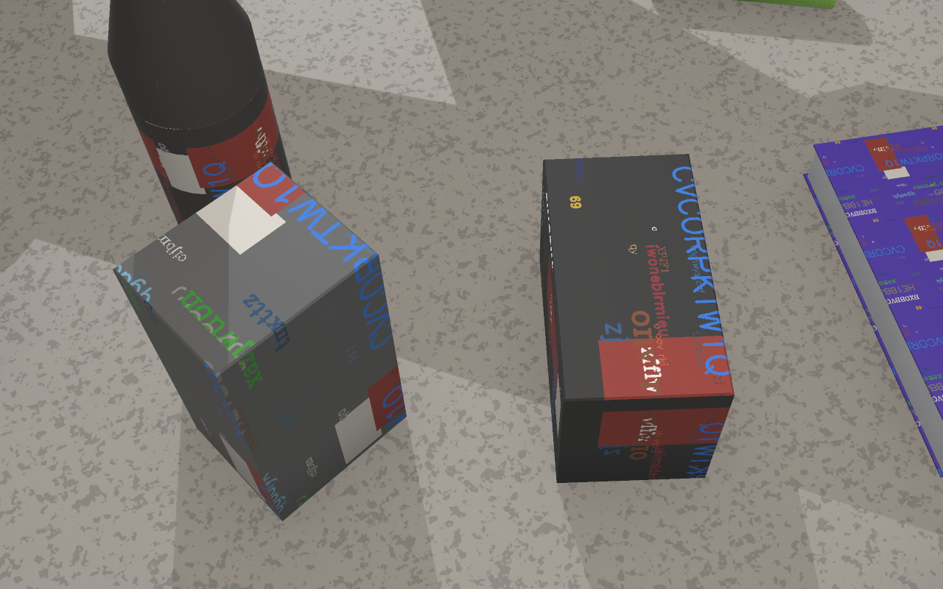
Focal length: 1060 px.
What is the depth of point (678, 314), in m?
0.428
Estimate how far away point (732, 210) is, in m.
0.555
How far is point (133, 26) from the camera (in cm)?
41.0
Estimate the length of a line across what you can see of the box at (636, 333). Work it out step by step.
True span ≈ 14.4 cm
Opposite edges: (623, 157), (648, 479)
Span in pixels = √((648 − 623)² + (479 − 157)²) = 323 px
